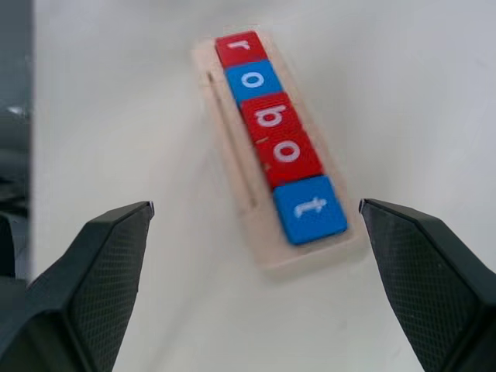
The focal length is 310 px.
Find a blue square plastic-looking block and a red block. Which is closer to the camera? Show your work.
Blue square plastic-looking block: pixel (308, 207), depth ≈ 13.4 cm
Red block: pixel (242, 48), depth ≈ 18.2 cm
Compare the depths: 13.4 < 18.2
Answer: blue square plastic-looking block
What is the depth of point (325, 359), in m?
0.14
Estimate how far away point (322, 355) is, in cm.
13.9
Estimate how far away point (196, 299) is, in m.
0.15
